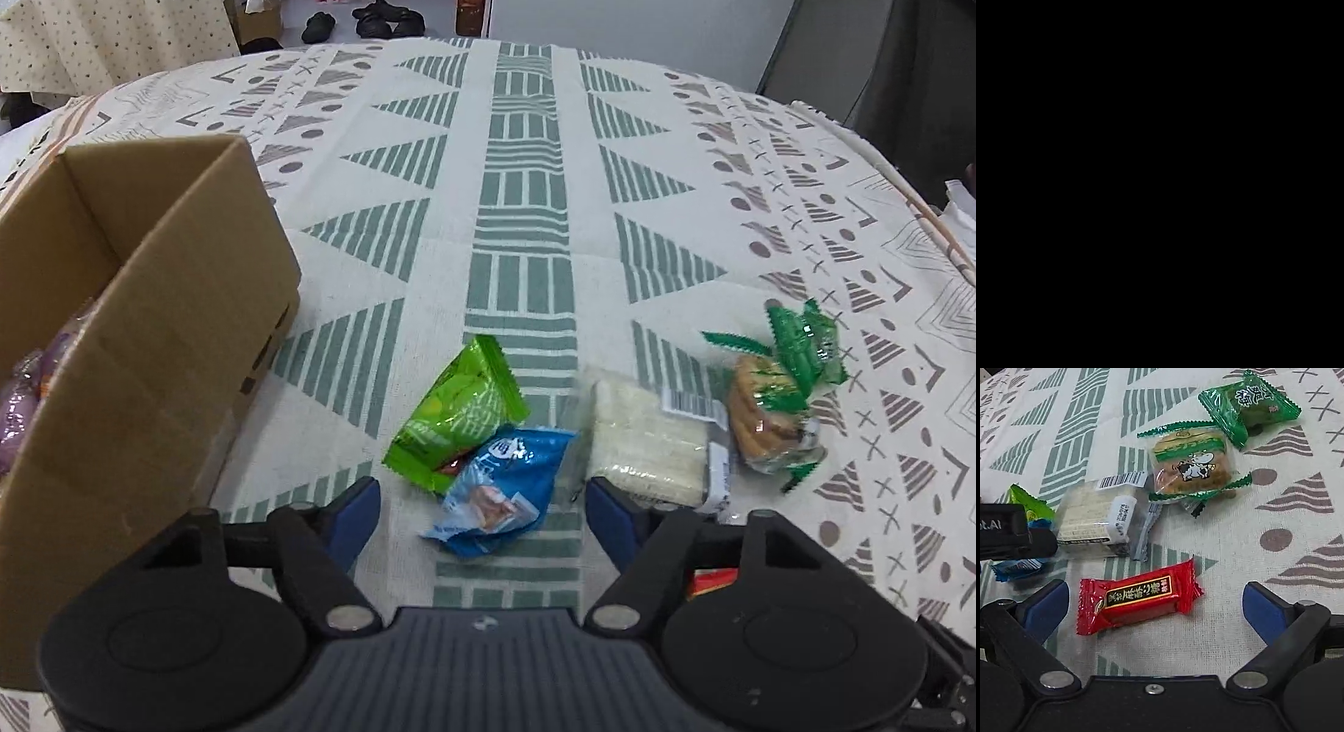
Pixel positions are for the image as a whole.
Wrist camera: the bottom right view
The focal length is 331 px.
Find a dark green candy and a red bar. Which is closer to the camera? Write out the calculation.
Dark green candy: at (1249, 408), depth ≈ 20.4 cm
Red bar: at (1139, 603), depth ≈ 16.3 cm
Comparison: 16.3 < 20.4
Closer to the camera: red bar
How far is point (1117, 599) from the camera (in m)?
0.169
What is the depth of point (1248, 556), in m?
0.169
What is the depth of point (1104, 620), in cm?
16.9
